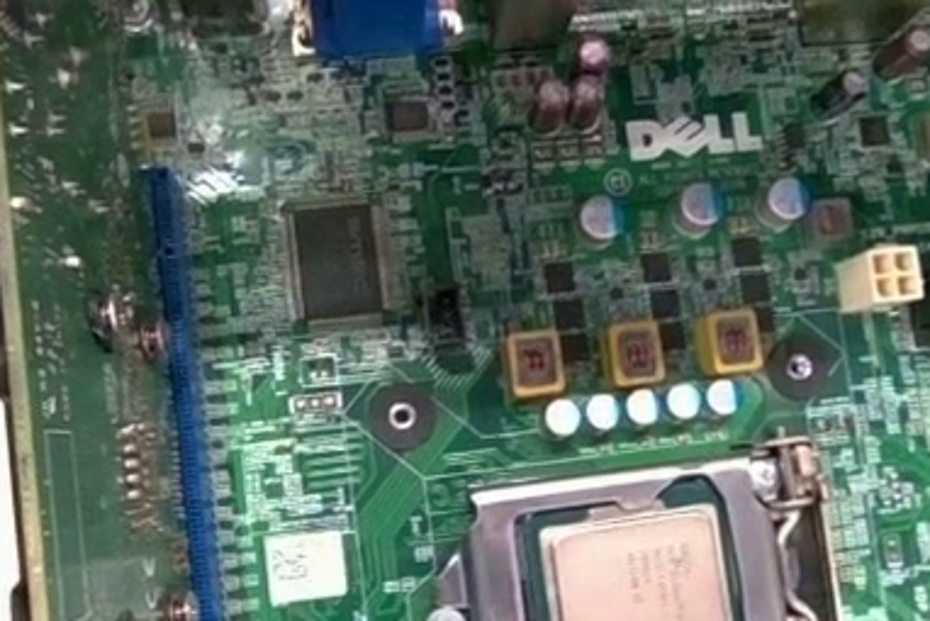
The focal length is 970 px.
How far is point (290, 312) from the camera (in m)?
0.17
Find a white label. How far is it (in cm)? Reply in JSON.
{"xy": [307, 563], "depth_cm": 16.8}
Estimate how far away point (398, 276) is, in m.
0.17
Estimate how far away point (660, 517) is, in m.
0.17
